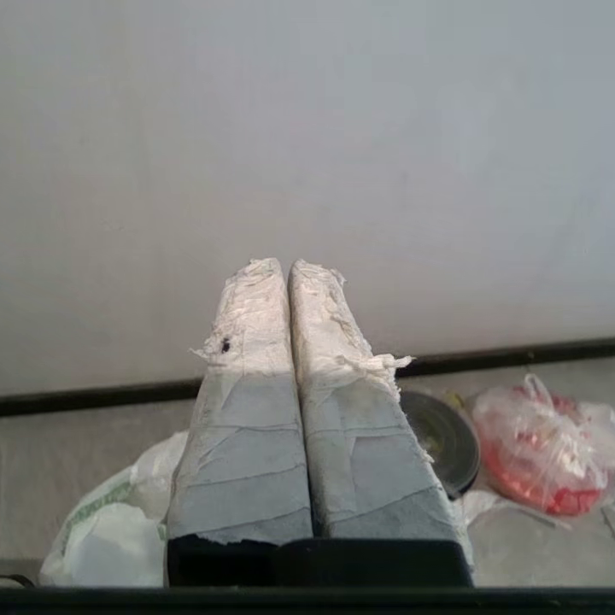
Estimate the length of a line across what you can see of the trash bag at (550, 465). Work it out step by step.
Real size ≈ 16.6 cm
Edge pixels: (533, 507), (577, 401)
Size in pixels = sqrt((577 - 533)^2 + (507 - 401)^2) = 115 px
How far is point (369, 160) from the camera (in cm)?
61.6
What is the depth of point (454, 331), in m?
0.872
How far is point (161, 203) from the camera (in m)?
0.633
